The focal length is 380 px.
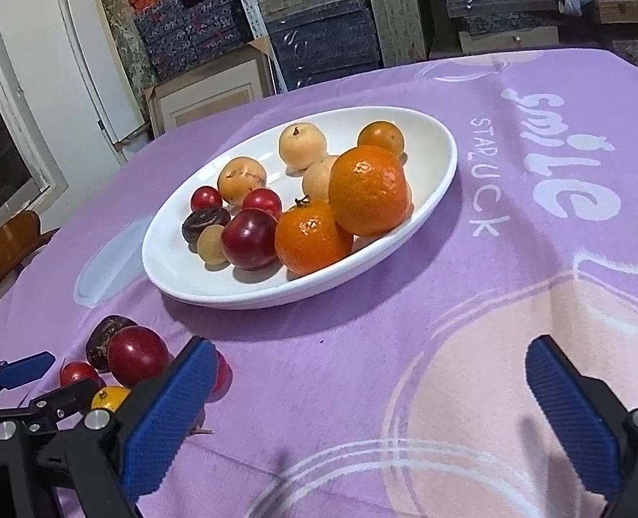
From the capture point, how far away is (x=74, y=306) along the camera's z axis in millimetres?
338

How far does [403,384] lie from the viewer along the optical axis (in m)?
0.166

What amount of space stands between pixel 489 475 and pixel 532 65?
540mm

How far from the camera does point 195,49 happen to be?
140.7 centimetres

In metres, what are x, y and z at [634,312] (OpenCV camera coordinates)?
(0.154, 0.030, 0.136)

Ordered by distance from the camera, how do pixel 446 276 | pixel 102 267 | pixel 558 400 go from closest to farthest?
pixel 558 400
pixel 446 276
pixel 102 267

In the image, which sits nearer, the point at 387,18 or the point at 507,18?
the point at 507,18

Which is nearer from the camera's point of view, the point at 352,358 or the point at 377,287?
the point at 352,358

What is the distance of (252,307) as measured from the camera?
0.210 metres

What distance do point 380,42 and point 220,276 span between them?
123.6cm

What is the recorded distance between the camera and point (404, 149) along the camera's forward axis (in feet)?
0.990

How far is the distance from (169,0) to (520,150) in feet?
5.490

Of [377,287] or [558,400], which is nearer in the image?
[558,400]

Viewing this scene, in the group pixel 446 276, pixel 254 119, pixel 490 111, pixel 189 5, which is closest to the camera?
pixel 446 276

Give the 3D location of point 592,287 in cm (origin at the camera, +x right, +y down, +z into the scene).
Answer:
(13.8, 1.7, 15.4)

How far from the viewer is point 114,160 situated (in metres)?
1.438

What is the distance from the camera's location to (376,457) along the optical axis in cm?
14.3

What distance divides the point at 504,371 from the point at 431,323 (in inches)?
1.85

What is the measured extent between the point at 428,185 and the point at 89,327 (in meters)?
0.313

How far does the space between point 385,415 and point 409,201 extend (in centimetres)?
10.7

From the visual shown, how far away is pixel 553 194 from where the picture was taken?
0.218 m

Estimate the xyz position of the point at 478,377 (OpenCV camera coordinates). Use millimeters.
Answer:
(70, 55, 153)

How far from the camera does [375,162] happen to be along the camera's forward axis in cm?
18.3
